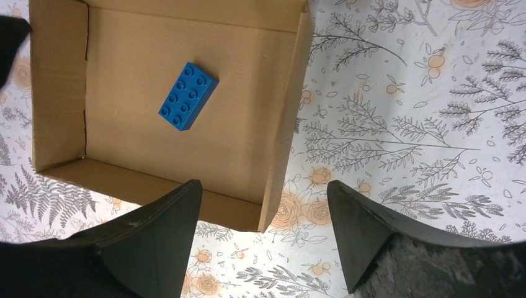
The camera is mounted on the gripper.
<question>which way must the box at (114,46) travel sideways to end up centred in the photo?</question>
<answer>right</answer>
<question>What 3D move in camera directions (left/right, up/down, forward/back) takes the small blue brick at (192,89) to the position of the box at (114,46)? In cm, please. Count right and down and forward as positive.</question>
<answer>(-9.9, -5.7, 3.2)</answer>
